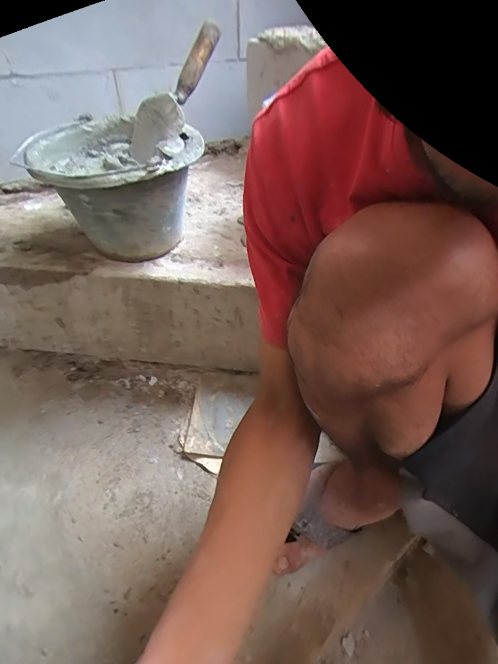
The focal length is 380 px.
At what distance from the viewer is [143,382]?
2.427ft

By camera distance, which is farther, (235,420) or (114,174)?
(235,420)

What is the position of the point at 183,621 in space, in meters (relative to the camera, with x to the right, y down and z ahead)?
(-0.051, 0.224, 0.294)

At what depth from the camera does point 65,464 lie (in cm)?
61.3

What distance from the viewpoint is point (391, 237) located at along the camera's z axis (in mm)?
201

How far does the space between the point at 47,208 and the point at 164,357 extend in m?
0.397

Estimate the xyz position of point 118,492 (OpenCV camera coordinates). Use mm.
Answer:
(-198, 243, 575)

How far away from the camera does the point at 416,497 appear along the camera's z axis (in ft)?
1.008

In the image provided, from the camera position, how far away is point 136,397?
0.708m

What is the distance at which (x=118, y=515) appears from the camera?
1.802 ft

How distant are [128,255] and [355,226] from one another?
480mm

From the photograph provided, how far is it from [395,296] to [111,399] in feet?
2.039

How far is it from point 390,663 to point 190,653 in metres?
0.508

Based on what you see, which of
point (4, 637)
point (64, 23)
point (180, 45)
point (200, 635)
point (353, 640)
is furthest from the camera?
point (180, 45)

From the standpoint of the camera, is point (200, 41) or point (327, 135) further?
point (200, 41)

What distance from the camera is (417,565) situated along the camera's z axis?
0.708 m

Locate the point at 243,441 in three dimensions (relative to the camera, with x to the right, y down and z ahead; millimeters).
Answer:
(-6, 115, 399)

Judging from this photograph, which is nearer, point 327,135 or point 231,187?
point 327,135

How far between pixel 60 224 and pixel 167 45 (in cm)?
52.5

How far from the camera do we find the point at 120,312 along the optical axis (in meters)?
0.658

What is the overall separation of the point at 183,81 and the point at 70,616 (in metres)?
0.783

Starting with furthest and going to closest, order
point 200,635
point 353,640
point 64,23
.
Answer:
point 64,23
point 353,640
point 200,635

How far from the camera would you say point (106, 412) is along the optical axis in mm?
683
